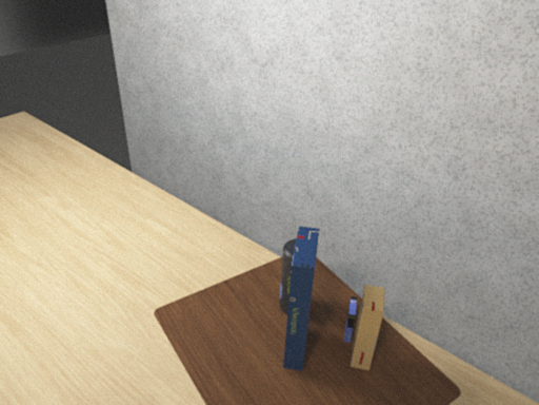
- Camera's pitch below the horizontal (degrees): 34
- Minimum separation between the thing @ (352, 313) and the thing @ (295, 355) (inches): 2.4
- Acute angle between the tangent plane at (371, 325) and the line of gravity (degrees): 0
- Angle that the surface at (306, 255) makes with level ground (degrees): 0
